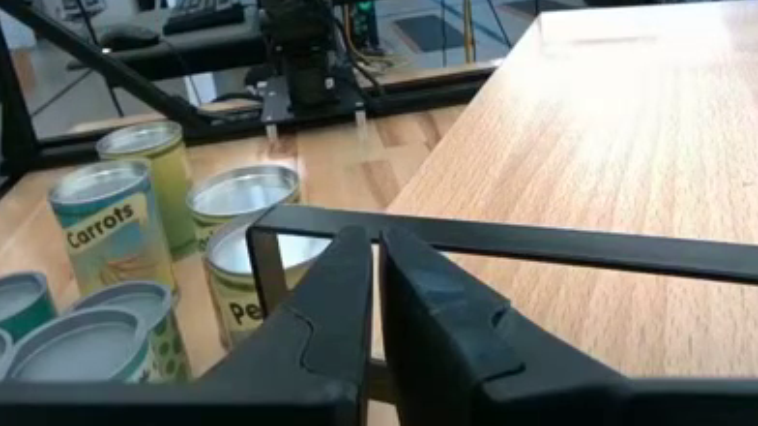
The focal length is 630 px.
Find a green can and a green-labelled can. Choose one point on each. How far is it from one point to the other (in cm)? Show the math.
Green can: at (250, 188), depth ~ 37.7 cm
Green-labelled can: at (8, 304), depth ~ 43.0 cm
Offset across the image ~ 19.3 cm
Depth offset = 43.0 - 37.7 = 5.3 cm
Straight-line distance = sqrt(offset across the image**2 + depth offset**2) = sqrt(19.3**2 + 5.3**2) = 20.0 cm
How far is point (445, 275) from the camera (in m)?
0.084
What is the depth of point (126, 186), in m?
0.408
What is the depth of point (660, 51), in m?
0.339
